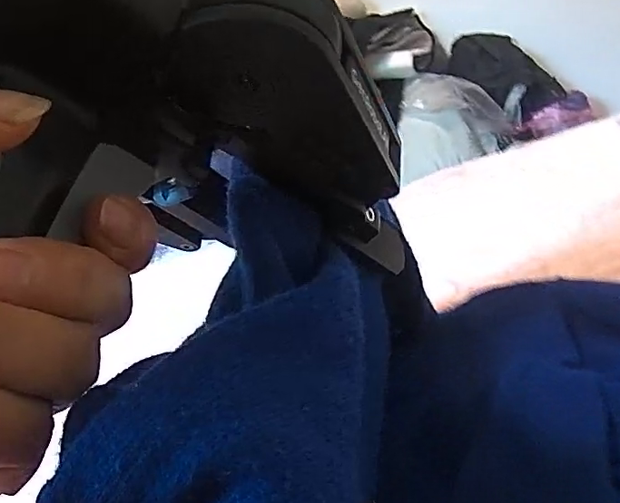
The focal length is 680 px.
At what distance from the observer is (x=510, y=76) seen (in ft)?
6.884

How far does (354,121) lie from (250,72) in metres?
0.035

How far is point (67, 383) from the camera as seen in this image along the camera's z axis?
133 mm

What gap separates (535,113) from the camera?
2061 mm

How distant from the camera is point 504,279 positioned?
0.395m

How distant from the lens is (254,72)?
164 millimetres

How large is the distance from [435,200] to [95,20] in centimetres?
52.0

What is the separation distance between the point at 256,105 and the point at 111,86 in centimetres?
4.0

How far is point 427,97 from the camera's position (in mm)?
2009

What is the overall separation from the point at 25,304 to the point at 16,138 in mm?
35

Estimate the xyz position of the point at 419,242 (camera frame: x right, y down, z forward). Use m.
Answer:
(0.086, -0.008, 0.527)

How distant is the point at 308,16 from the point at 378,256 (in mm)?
101

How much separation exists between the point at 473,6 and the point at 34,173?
240.5 centimetres

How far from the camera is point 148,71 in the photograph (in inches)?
6.15

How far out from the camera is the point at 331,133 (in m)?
0.188

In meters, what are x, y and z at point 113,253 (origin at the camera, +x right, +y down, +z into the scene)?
(-0.047, 0.000, 0.157)

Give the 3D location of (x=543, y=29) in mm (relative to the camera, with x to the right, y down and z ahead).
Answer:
(816, -818, 2231)

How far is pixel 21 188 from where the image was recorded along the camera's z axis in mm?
139
